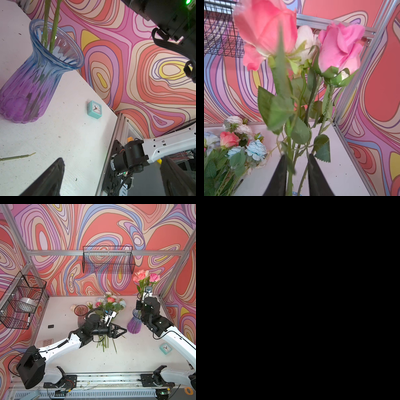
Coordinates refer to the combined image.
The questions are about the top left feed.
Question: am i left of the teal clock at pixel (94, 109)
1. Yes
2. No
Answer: 2

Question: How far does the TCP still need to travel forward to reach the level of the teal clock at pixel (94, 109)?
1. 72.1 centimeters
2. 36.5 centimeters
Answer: 2

